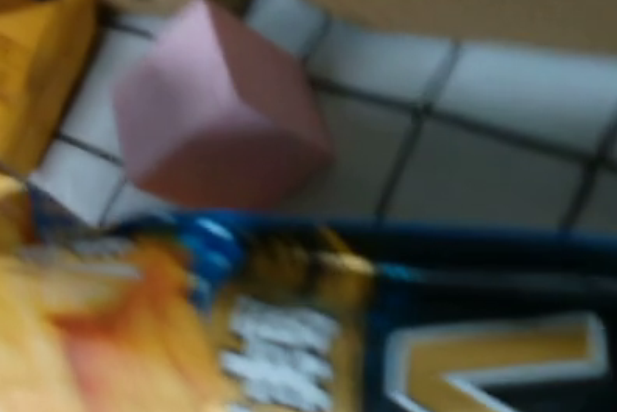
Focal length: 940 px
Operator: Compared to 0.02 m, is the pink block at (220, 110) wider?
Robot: yes
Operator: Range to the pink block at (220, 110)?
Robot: Around 21.0 cm.
